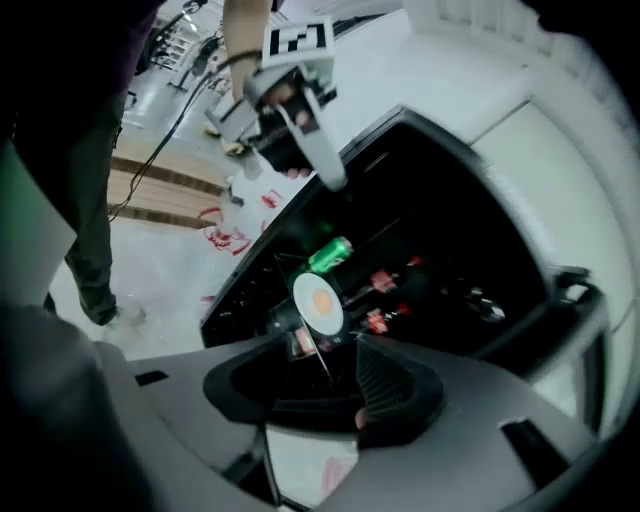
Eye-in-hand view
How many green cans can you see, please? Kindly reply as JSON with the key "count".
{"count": 1}
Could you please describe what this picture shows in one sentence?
A wrist or hand-held gripper camera looks down at a dark open container holding a few colourful items, while a person stands nearby and another gripper device with a black-and-white marker is held above.
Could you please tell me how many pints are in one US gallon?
8 pints
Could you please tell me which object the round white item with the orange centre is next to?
A green can
Is the spot at pixel (220, 155) or is the spot at pixel (357, 305) the farther one from the camera?
spot at pixel (220, 155)
